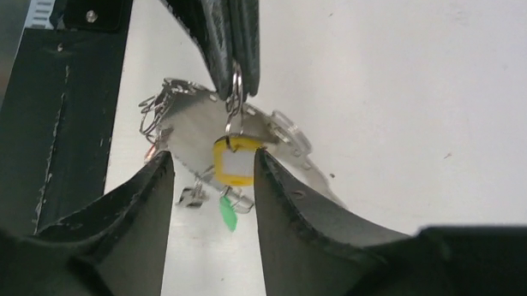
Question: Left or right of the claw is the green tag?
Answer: Right.

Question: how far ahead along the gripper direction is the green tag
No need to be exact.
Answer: About 83 millimetres.

